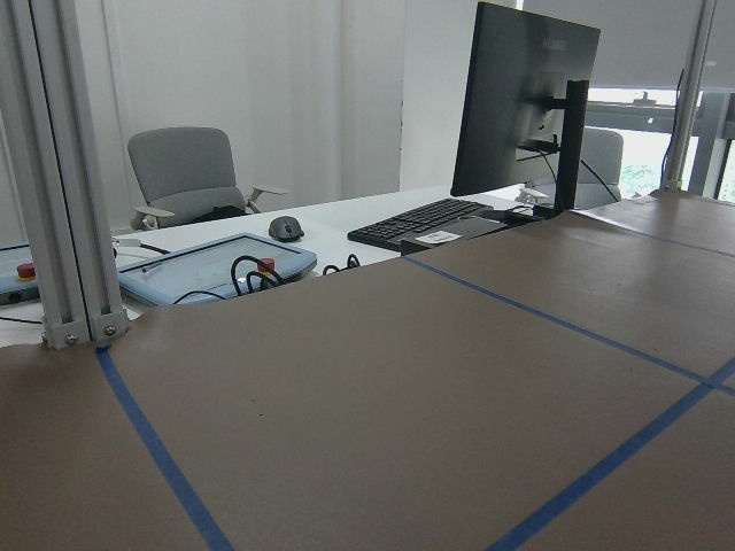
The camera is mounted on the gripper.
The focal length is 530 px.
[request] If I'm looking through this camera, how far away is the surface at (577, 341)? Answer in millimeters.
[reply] 521 mm
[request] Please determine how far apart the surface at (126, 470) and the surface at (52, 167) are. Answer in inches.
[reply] 9.9 in
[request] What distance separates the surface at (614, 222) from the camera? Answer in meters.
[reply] 0.930 m
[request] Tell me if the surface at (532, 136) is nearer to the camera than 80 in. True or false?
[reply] True
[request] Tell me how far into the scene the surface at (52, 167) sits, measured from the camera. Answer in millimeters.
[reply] 430 mm
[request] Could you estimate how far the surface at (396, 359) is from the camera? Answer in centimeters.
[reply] 48.3 cm
